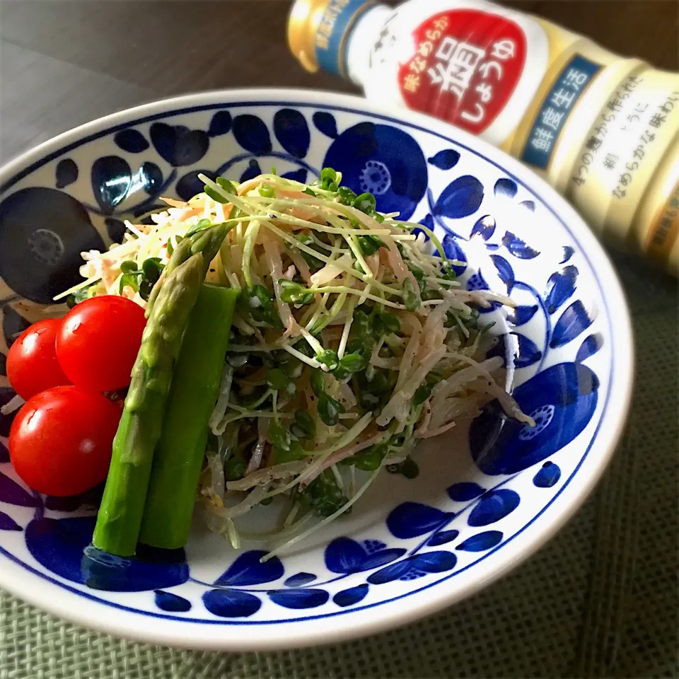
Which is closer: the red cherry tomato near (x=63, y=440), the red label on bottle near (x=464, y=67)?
The red cherry tomato.

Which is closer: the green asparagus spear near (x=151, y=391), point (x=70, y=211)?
The green asparagus spear near (x=151, y=391).

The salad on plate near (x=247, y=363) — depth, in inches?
11.6 inches.

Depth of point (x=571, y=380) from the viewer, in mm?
291 millimetres.

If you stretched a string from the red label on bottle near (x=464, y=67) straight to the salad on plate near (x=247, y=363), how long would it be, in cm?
15.6 centimetres.

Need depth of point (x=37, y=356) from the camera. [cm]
29.2 centimetres.

